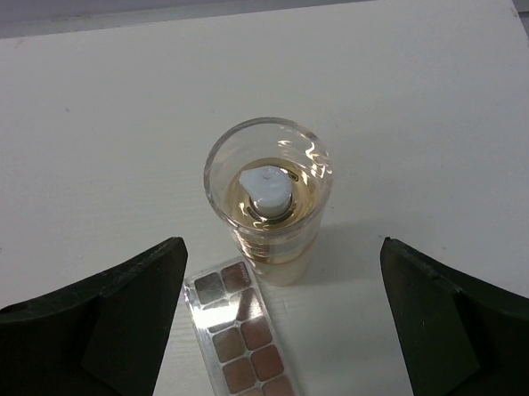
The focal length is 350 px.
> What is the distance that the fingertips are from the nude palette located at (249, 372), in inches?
5.3 in.
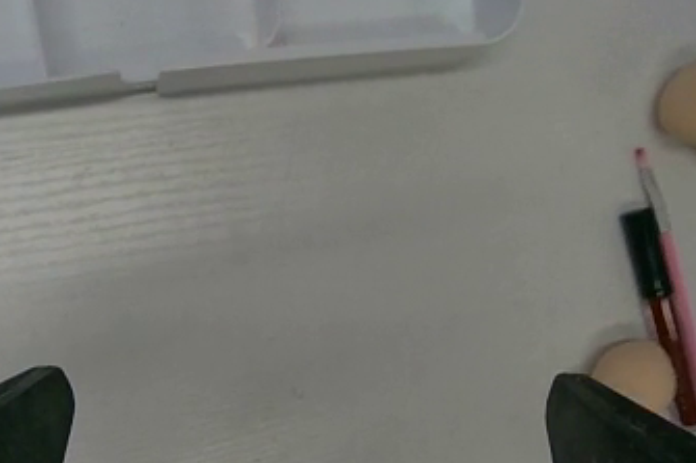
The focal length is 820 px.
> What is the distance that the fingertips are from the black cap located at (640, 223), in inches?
9.6 in.
